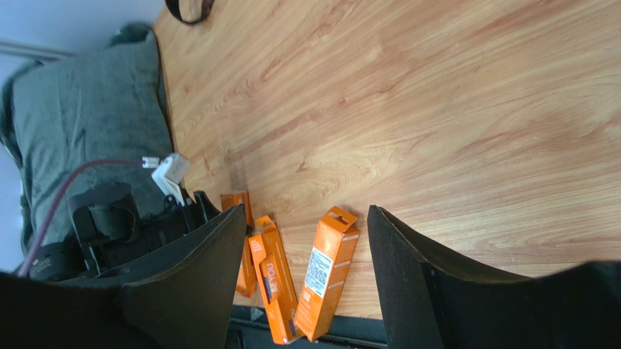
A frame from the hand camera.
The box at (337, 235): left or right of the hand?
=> right
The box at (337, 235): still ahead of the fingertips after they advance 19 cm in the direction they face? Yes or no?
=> no
